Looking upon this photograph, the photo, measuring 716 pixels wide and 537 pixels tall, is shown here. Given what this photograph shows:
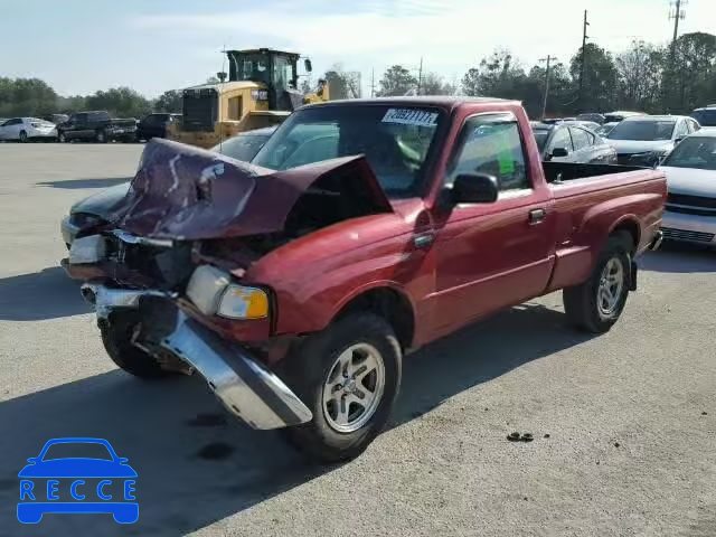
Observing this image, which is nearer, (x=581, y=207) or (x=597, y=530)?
(x=597, y=530)

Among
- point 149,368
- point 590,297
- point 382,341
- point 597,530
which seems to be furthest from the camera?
point 590,297

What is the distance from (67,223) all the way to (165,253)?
3.80 m

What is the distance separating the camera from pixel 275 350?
3631mm

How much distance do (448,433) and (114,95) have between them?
72.8 metres

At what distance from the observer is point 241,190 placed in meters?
3.66

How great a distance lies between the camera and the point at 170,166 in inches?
162

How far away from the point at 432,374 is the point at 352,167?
2.09 metres

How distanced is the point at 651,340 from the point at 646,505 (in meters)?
2.92

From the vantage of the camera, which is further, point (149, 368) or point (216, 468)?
point (149, 368)

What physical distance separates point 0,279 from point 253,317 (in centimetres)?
580

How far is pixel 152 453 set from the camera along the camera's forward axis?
13.3 feet

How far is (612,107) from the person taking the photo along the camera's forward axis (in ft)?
227

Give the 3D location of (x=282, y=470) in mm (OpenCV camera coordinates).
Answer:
(-415, 1111, 3885)

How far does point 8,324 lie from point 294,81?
1755 cm

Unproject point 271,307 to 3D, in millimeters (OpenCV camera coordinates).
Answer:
(-424, 189, 3449)

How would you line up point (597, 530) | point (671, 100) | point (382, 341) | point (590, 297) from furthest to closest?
point (671, 100) → point (590, 297) → point (382, 341) → point (597, 530)

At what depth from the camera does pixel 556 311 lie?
7012mm

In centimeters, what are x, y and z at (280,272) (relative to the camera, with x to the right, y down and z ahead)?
(-39, 2, 350)

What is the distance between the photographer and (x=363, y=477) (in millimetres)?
3818

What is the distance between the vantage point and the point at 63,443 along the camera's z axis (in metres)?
4.15

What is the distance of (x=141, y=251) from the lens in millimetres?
4086
